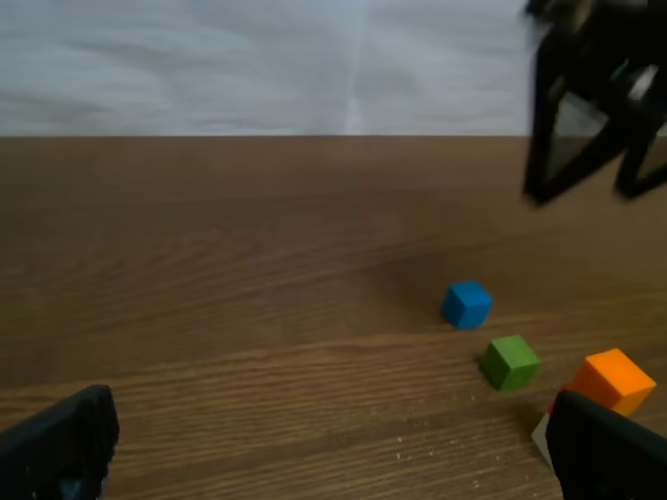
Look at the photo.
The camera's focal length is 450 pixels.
checking depth order, the blue cube @ (467, 304) or the spot at (552, 221) nearer the camera? Answer: The blue cube @ (467, 304) sits closer.
Could you tell me how far apart the spot at (521, 403) and the green cube @ (509, 361) really are? [millimetres] Answer: Approximately 31 mm.
which is nearer, the orange cube @ (613, 381) or the pale wall @ (168, 63) Answer: It looks like the orange cube is nearer.
Give me the direct distance from the blue cube @ (467, 304) to the spot at (60, 471). [millimetres] Answer: It comes to 314 mm.
Compute the depth of the green cube @ (509, 361) in camera coordinates. [millimetres] Answer: I'd estimate 312 mm.
